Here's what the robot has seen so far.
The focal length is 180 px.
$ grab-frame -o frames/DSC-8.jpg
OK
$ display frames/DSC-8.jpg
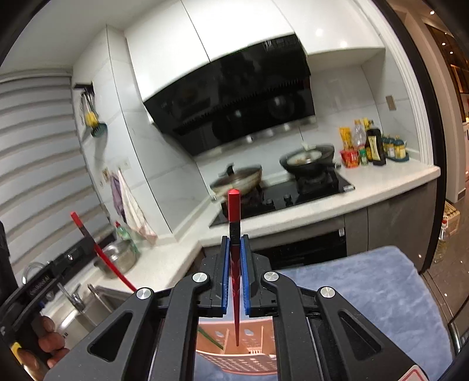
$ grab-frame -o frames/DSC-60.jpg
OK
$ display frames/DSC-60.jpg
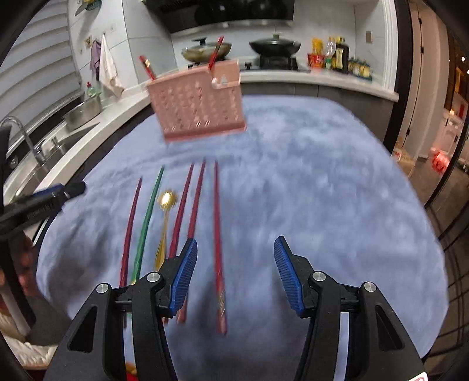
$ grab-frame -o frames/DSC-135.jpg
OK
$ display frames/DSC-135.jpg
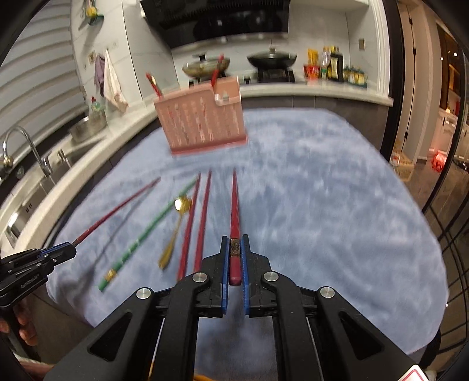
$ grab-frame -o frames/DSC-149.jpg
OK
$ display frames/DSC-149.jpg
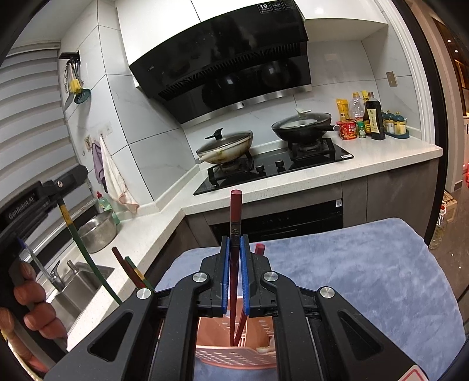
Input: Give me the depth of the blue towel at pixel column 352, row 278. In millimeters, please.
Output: 266mm
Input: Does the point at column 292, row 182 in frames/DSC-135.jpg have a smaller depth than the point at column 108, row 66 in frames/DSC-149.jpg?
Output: yep
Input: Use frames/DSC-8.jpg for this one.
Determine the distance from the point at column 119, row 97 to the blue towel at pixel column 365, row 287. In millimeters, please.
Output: 1242mm
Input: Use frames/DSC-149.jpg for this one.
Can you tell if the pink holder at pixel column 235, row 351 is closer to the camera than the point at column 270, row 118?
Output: yep
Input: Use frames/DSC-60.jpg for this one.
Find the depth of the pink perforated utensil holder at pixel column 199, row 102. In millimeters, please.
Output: 307mm
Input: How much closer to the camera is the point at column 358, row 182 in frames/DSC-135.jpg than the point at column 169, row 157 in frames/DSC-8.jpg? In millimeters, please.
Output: 801mm
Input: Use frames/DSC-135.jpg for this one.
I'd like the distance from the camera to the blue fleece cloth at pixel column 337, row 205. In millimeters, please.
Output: 216mm
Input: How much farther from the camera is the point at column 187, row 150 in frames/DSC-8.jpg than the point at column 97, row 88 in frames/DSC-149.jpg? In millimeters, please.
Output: 629mm
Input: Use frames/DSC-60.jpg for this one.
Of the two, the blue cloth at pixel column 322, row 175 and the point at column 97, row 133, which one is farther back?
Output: the point at column 97, row 133
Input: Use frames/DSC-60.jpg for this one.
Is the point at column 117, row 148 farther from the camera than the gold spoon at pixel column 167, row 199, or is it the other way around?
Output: the point at column 117, row 148
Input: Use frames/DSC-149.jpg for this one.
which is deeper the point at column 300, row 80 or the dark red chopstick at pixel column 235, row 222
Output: the point at column 300, row 80
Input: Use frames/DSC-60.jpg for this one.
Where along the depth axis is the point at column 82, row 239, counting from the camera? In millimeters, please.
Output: 205mm
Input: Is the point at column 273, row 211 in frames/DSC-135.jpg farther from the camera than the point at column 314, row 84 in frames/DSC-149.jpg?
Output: nope
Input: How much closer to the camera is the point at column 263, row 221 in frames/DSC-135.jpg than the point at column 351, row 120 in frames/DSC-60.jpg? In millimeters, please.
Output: 143mm
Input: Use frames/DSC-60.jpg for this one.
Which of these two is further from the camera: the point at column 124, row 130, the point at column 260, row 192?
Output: the point at column 124, row 130
